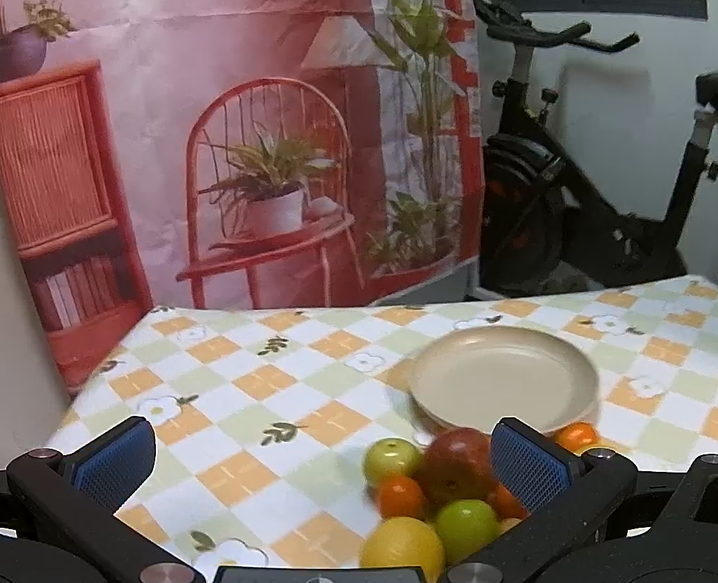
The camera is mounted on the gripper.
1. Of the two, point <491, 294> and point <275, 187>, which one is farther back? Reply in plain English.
Comparing how far point <491, 294> and point <275, 187> are from the camera, the farther is point <491, 294>.
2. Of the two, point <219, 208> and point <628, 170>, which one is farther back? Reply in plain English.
Comparing how far point <219, 208> and point <628, 170> are from the camera, the farther is point <628, 170>.
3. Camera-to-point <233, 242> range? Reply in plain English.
The camera sees point <233, 242> at a depth of 41.9 inches.
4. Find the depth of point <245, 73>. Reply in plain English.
Along the camera's viewing axis, point <245, 73> is 38.0 inches out.
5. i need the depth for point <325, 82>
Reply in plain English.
The range from the camera to point <325, 82> is 43.4 inches.
